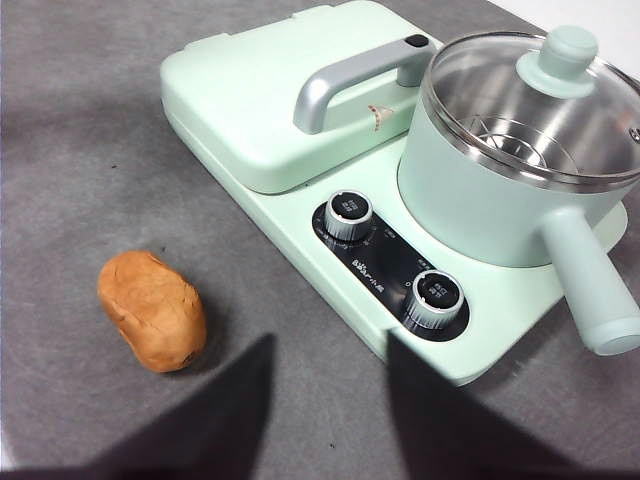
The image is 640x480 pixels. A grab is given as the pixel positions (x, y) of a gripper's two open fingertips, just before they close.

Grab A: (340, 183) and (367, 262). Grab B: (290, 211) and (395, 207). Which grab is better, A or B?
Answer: A

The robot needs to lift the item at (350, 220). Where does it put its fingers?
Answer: [[335, 187], [360, 260]]

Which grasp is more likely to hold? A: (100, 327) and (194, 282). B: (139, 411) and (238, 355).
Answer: A

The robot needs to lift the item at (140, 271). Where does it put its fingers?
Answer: [[109, 349], [204, 287]]

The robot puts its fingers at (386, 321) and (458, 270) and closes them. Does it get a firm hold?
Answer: No

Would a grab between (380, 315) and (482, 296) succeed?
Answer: No

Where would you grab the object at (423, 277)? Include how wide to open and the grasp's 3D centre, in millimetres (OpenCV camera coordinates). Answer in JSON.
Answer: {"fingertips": [[394, 282], [470, 325]], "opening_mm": 54, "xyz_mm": [66, 42, 291]}

